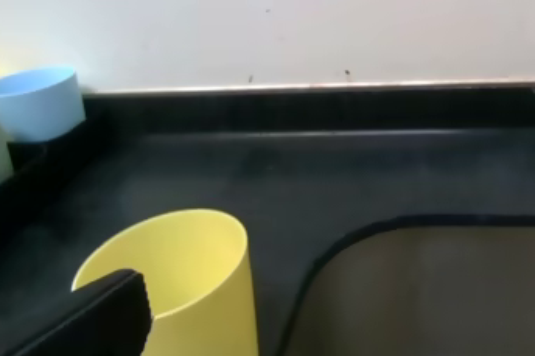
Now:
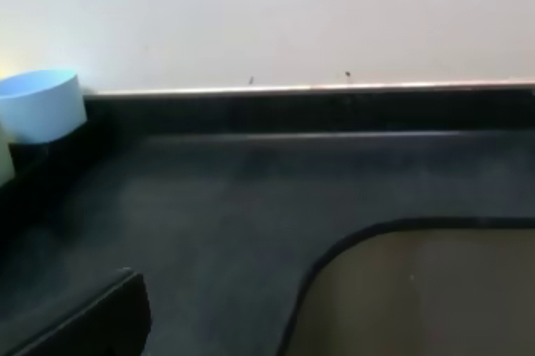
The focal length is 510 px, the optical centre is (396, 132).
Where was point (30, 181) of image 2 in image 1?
[28, 179]
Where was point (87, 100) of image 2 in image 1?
[86, 98]
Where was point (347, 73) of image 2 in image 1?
[346, 72]
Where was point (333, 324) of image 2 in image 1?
[333, 322]
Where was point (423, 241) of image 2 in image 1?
[423, 240]
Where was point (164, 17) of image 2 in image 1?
[162, 16]
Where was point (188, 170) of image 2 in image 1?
[187, 168]
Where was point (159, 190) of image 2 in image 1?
[158, 189]
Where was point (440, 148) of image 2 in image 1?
[440, 146]
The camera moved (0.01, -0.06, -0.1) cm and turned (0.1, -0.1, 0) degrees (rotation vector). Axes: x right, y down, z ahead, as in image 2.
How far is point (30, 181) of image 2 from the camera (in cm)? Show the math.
Same point in image 1: (28, 179)
Lens distortion: too large to triangulate
Depth ≈ 40.9 cm
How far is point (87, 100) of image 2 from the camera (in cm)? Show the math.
Same point in image 1: (86, 98)
Lens distortion: small
Without the rotation = (86, 98) rotated by (-0.1, 0.1, 0) degrees = (87, 99)
Parallax in y = 99 − 100 = -1 px, too small to triangulate
Depth ≈ 51.0 cm
